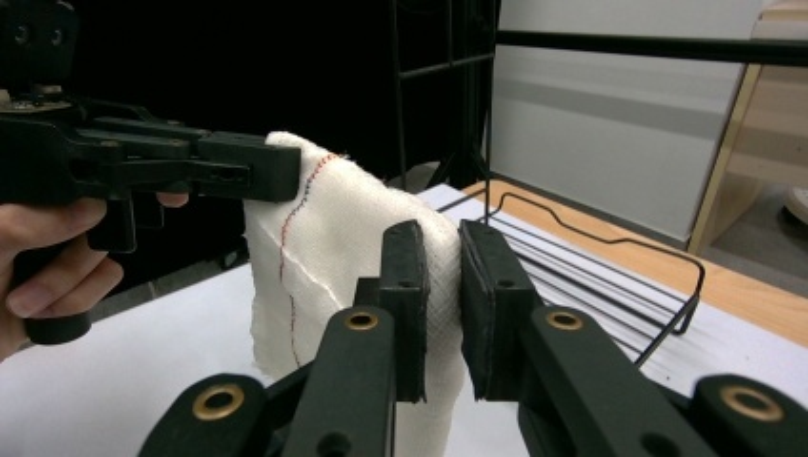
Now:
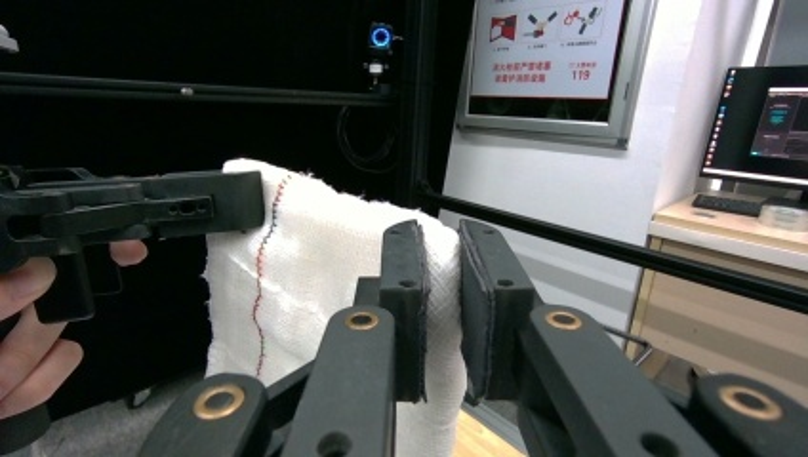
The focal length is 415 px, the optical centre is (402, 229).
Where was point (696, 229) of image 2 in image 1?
out of view
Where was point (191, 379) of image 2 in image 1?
hidden
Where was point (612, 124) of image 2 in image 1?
out of view
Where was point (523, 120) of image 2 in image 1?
out of view
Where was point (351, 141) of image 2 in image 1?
out of view
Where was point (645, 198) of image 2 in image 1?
out of view
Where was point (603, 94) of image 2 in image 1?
out of view
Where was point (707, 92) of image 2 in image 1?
out of view
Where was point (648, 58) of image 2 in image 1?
out of view
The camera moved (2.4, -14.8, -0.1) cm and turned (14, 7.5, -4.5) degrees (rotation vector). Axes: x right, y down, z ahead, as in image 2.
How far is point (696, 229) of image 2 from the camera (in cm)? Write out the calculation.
Match in image 1: out of view, so can't triangulate
Depth by eye ≈ 110.0 cm
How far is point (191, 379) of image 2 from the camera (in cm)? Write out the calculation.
Match in image 1: hidden, so can't triangulate
Depth by eye ≈ 149.8 cm
